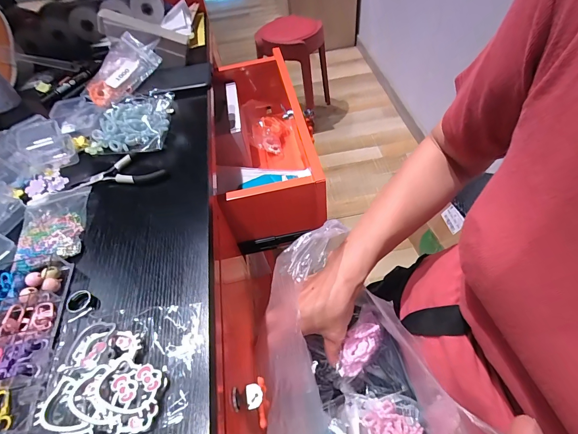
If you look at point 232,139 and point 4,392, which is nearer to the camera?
point 4,392

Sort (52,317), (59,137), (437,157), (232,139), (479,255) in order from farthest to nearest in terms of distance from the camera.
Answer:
(232,139)
(59,137)
(437,157)
(52,317)
(479,255)

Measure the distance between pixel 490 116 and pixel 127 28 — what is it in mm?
512

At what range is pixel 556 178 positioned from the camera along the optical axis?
0.194 meters

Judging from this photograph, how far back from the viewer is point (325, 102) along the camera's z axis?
1610mm

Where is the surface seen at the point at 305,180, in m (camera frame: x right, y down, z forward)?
(0.022, -0.049, 0.412)

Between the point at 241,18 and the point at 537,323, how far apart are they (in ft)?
8.176

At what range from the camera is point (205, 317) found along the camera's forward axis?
26.1 cm

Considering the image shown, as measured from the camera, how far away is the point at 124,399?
0.215m

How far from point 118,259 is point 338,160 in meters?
1.218

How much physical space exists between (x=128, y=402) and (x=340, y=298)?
0.729 feet

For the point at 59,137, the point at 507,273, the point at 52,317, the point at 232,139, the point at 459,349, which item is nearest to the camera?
the point at 507,273

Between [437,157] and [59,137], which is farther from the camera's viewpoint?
[59,137]

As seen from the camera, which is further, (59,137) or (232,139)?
(232,139)

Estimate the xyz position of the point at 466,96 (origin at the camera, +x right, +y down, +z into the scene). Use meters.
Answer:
(0.172, -0.117, 0.298)

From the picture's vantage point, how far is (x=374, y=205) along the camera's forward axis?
0.388 m

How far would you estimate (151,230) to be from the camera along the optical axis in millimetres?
327

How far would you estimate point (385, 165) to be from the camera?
1.375 metres

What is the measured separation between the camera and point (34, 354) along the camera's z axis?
24.7 centimetres

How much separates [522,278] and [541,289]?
0.013m

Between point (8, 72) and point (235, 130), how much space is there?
379 millimetres

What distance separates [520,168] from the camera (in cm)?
22.5

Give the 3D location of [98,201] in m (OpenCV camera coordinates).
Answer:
(-0.218, -0.017, 0.363)
